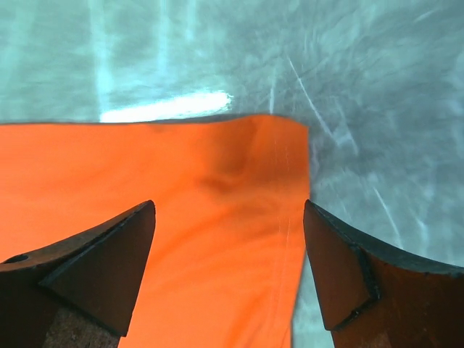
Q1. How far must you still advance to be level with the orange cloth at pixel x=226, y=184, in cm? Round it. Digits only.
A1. 3

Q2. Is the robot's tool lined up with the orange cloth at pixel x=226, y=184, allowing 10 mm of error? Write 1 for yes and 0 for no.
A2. 0

